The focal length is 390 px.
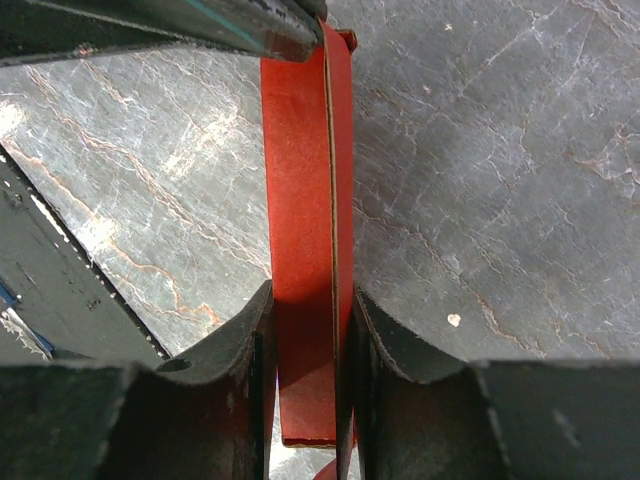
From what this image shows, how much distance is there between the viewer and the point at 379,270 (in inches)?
7.76

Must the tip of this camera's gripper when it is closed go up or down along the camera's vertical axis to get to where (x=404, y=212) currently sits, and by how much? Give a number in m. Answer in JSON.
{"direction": "up", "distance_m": 0.032}

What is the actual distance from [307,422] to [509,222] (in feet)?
0.417

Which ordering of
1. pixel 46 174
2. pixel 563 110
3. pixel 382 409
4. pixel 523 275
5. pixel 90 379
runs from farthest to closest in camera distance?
pixel 46 174, pixel 523 275, pixel 563 110, pixel 382 409, pixel 90 379

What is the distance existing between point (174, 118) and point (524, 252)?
0.182m

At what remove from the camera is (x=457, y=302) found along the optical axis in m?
0.195

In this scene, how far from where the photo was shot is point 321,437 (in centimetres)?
13.0

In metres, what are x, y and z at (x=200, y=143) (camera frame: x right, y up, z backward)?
(-0.059, 0.049, -0.195)

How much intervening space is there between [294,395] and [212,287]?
4.11 inches

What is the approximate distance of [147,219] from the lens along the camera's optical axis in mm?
210

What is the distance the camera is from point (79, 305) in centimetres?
22.9

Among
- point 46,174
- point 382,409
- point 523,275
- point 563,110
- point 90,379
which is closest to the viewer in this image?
point 90,379

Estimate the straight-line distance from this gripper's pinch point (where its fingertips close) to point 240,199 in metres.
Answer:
0.073

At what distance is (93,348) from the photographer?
0.235 meters

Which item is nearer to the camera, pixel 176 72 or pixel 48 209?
pixel 176 72

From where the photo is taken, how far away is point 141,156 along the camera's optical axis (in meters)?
0.201

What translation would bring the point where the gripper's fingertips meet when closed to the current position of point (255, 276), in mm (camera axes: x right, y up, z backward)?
(-31, -1, -59)

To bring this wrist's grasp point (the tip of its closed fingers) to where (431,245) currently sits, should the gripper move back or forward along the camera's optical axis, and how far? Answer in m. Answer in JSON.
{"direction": "forward", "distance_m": 0.041}

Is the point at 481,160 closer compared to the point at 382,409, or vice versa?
the point at 382,409

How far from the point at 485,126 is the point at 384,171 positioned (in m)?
0.048

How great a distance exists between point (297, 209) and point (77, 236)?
0.553ft

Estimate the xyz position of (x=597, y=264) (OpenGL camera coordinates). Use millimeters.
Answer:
(130, -11, -180)

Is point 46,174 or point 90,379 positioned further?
point 46,174

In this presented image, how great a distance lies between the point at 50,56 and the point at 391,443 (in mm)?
99

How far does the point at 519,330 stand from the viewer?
194mm

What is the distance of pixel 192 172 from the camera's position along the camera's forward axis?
0.654ft

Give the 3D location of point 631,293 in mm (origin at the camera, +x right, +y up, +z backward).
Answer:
(147, -25, -181)
